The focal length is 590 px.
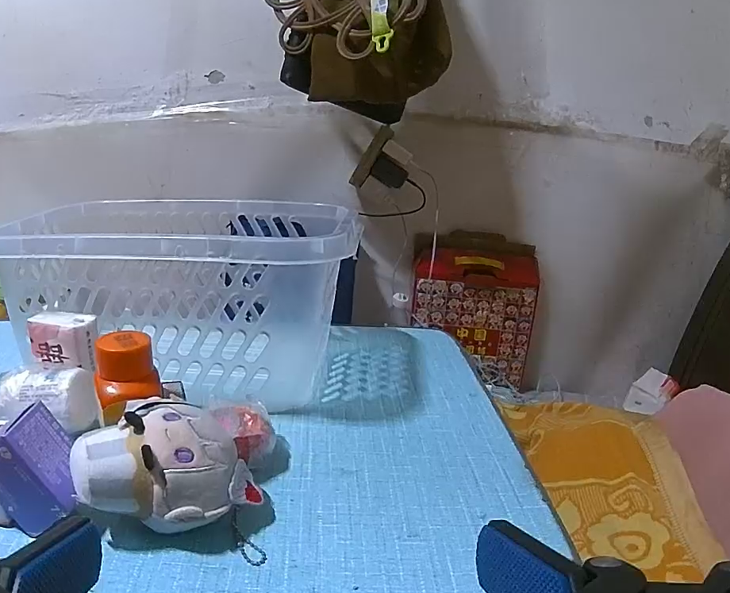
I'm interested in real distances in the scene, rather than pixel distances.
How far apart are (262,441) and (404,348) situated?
0.238 m

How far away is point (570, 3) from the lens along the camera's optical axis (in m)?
1.061

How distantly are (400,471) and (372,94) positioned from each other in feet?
2.386

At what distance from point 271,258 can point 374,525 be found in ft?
0.536

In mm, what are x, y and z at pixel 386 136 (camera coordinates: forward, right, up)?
(1108, 45, 306)

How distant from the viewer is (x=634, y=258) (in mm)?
1201

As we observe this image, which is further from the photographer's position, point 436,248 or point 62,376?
point 436,248

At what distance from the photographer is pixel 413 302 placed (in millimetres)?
1195

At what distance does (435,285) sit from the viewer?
1171 mm

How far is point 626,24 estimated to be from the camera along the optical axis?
106.7 centimetres

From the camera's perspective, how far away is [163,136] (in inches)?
44.39

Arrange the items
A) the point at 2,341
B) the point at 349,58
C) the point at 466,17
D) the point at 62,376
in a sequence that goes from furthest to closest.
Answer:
the point at 466,17, the point at 349,58, the point at 2,341, the point at 62,376

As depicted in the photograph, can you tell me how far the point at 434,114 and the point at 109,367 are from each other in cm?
95.9

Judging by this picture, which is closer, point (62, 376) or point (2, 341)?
point (62, 376)

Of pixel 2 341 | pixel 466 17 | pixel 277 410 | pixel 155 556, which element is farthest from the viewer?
pixel 466 17

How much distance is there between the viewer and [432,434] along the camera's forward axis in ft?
1.284

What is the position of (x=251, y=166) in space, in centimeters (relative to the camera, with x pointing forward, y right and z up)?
(115.2, -22.2, 26.4)

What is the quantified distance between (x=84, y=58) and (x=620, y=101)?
111.1 centimetres

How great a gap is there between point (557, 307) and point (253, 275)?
100.1 cm

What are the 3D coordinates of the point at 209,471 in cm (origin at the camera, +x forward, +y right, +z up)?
(26.0, -7.2, -8.1)

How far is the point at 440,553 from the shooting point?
0.274 m

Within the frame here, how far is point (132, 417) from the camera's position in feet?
0.846
